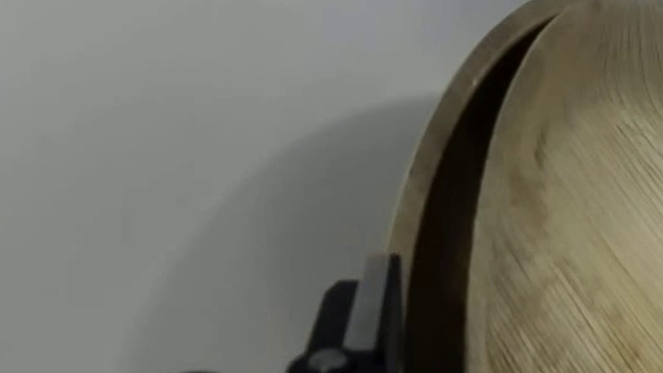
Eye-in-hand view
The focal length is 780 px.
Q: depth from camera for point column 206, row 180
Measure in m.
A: Somewhere near 0.221 m.
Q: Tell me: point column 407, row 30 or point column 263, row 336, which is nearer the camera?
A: Point column 263, row 336 is in front.
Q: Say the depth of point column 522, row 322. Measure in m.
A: Approximately 0.208 m.
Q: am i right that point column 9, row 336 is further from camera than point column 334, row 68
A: No
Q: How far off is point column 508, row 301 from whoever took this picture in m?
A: Point column 508, row 301 sits about 0.207 m away.
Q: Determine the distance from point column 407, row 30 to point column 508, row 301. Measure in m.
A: ~0.111 m
